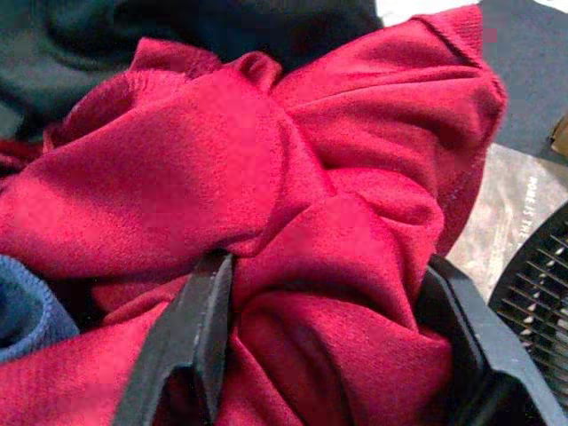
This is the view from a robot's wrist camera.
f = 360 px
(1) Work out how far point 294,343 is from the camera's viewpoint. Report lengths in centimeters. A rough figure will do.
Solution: 8 centimeters
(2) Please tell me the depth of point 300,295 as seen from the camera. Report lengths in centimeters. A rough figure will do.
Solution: 8 centimeters
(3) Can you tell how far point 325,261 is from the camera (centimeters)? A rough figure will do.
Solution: 8 centimeters
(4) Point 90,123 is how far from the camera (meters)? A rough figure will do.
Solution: 0.11 meters
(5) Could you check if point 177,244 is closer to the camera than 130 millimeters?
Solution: yep
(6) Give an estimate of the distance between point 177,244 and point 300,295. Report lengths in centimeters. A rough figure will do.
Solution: 3 centimeters
